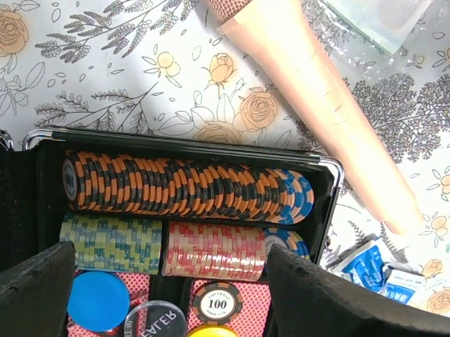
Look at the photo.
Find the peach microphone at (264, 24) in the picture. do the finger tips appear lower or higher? Lower.
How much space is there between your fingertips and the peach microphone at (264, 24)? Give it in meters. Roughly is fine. 0.14m.
